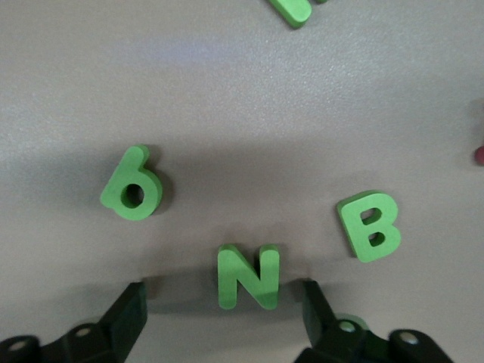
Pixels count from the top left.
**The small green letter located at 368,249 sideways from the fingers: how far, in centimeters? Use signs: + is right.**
6.9

